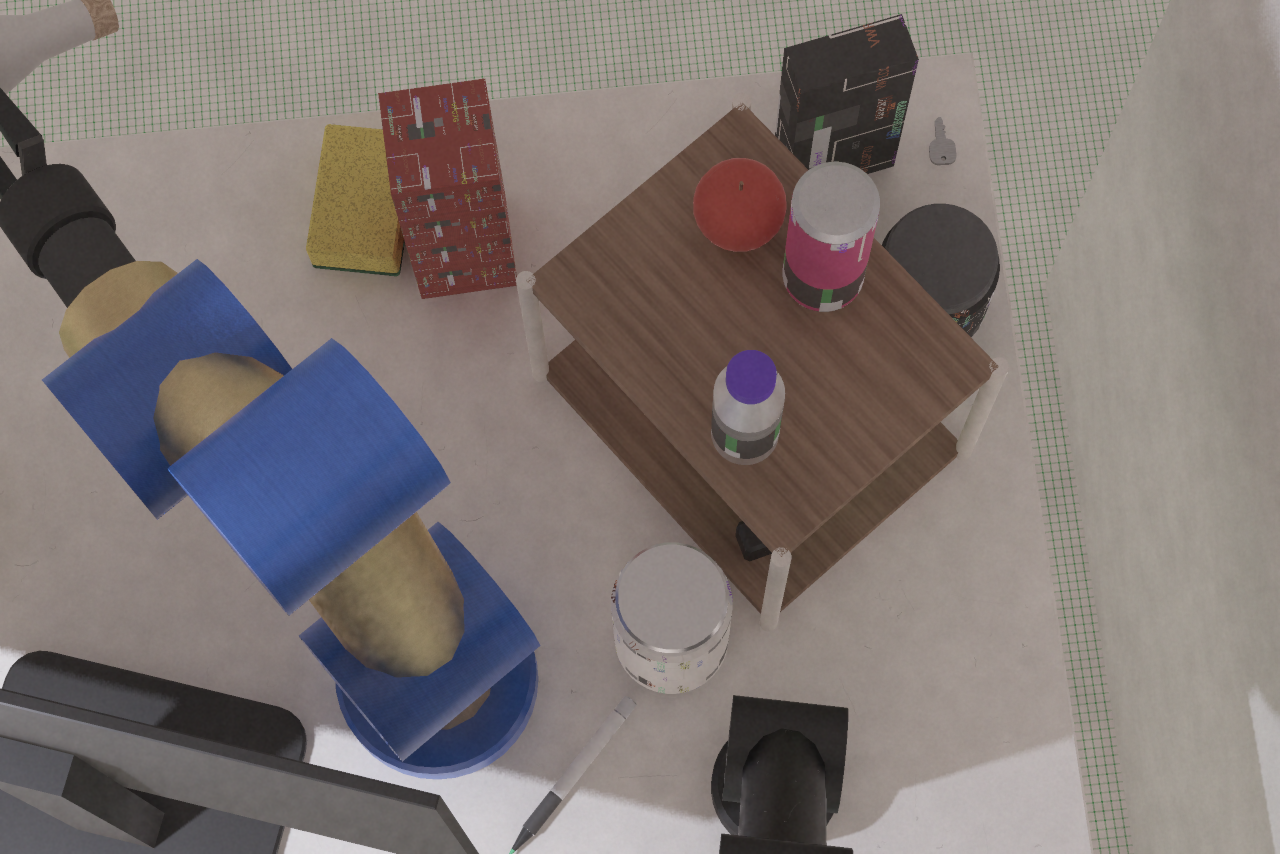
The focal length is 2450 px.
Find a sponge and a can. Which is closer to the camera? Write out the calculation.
Sponge: at (354, 205), depth ≈ 179.7 cm
Can: at (830, 235), depth ≈ 146.4 cm
Depths: 146.4 < 179.7
Closer: can
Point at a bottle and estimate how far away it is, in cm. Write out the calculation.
Location: (747, 408)
Endpoints: (713, 405), (782, 409)
Apparent size = √((782 - 713)² + (409 - 405)²) = 69 px
Physical size ≈ 4.2 cm
Depth = focal length × physical size / apparent size = 2450 × 4.2 / 69 = 149.1 cm
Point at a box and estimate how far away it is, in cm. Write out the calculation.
Location: (448, 187)
Endpoints: (392, 197), (502, 181)
Apparent size = √((502 - 392)² + (197 - 181)²) = 111 px
Physical size ≈ 7.3 cm
Depth = focal length × physical size / apparent size = 2450 × 7.3 / 111 = 161.1 cm
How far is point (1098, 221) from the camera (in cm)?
216.9
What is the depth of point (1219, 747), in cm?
191.8
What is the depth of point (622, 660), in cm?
170.6
